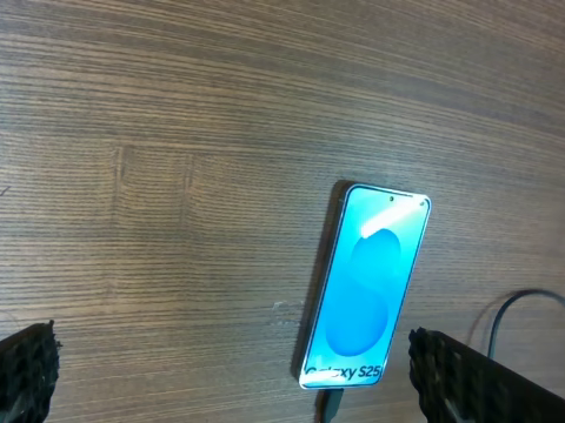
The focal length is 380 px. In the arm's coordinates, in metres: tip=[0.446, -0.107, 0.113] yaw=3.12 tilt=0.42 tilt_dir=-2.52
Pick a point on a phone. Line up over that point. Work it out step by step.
Phone: pixel (380, 222)
Where the gripper would land: (163, 228)
Offset right in the picture ≈ 0.140 m
Offset up in the picture ≈ -0.004 m
Picture right, in the arm's axes = (cos(yaw), sin(yaw)) = (cos(3.12), sin(3.12)) = (-1.000, 0.022)
Picture up, in the arm's axes = (-sin(yaw), cos(yaw)) = (-0.022, -1.000)
Move = offset right * picture right + offset up * picture up = 0.140 * (-1.000, 0.022) + (-0.004) * (-0.022, -1.000) = (-0.140, 0.007) m
New position = tip + move = (0.446, -0.107) + (-0.140, 0.007) = (0.306, -0.100) m
Length of the move = sqrt((-0.140)^2 + 0.007^2) = 0.140 m
Lined up before the move (within 0.02 m)? 0.140 >= 0.02, so no
